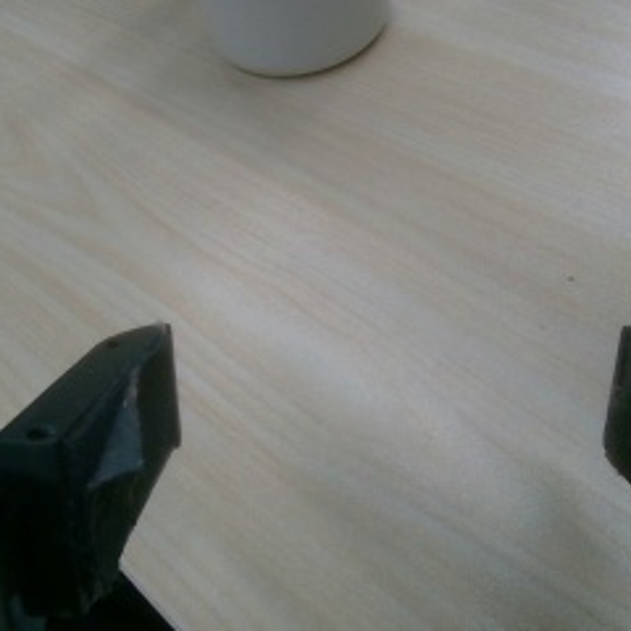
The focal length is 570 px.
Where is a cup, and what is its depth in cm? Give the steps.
Location: (282, 38)
Edge pixels: (214, 38), (374, 38)
Apparent size = 374 - 214 = 160 px
Real size ≈ 5.8 cm
Depth = focal length · real size / apparent size = 570 · 5.8 / 160 = 20.7 cm
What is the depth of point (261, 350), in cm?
14.9
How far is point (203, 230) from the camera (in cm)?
17.4
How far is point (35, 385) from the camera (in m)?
0.151
